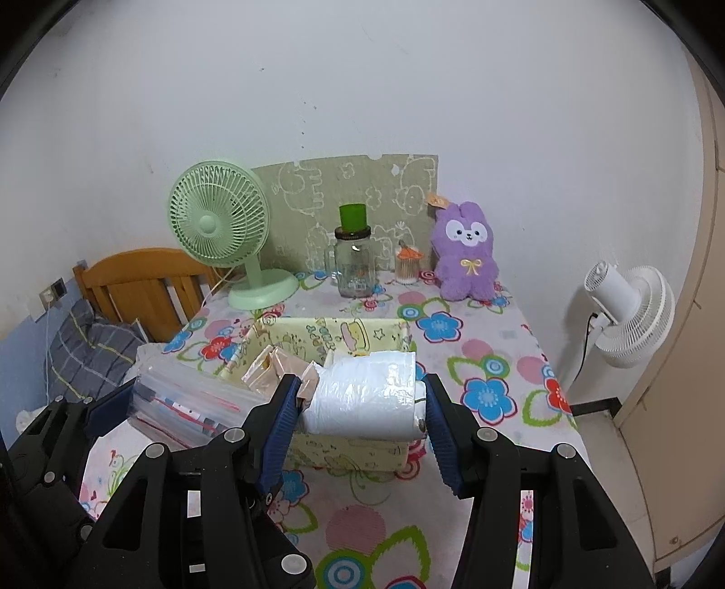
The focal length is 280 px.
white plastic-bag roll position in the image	x=367, y=394
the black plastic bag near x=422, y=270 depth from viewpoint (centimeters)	not found
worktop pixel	x=476, y=362
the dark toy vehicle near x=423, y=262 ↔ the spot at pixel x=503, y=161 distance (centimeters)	not in this picture
